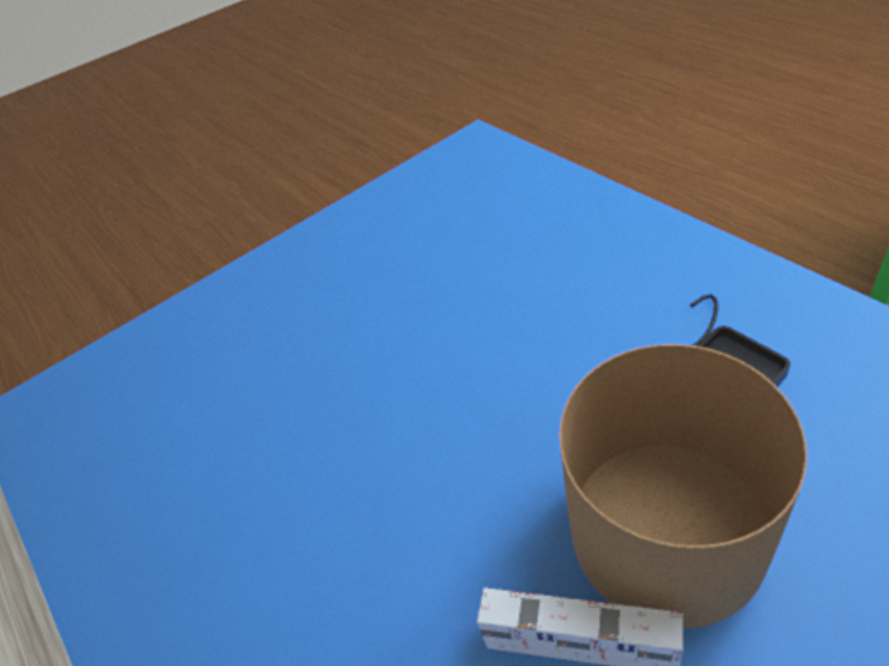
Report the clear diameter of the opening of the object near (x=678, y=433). about 210 mm
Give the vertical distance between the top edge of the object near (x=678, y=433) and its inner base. about 178 mm
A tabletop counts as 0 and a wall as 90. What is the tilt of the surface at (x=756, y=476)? about 89 degrees
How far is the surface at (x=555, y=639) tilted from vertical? about 2 degrees
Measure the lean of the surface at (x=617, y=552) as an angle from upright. about 0 degrees
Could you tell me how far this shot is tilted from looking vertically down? about 44 degrees
